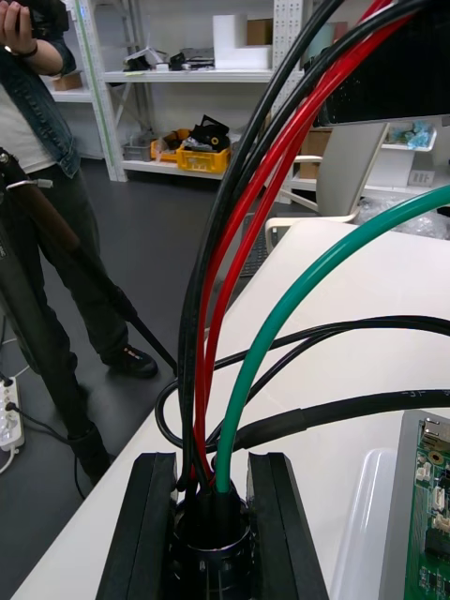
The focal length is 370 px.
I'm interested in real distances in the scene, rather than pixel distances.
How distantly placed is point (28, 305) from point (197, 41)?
279.4 cm

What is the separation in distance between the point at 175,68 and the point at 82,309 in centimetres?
219.9

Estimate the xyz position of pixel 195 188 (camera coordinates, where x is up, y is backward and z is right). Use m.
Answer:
(0.880, -2.946, -0.211)

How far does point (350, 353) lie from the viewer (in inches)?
20.86

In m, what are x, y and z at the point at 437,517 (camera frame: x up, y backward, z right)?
(-0.133, -0.220, 0.130)

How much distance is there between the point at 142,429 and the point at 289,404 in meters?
0.188

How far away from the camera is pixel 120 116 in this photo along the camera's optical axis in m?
2.988

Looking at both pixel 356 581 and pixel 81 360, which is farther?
pixel 81 360

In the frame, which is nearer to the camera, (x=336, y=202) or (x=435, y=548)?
(x=435, y=548)

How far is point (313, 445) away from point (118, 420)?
0.941 metres

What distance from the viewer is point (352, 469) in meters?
0.404

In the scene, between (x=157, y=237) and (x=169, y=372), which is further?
(x=157, y=237)

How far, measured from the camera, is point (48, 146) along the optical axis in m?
0.877

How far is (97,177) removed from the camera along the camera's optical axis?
3.304 m

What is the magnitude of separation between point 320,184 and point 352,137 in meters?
0.258

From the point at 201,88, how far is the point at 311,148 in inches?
42.28

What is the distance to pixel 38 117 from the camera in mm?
846

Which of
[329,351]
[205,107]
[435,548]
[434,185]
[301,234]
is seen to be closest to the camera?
[435,548]

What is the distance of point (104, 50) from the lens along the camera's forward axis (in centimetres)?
277.0

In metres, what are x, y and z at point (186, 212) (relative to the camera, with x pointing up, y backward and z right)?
(0.607, -2.584, -0.251)

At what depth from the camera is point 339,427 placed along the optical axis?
441 mm

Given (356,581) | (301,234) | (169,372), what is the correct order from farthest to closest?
(169,372) > (301,234) > (356,581)

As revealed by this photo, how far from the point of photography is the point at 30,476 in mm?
1087
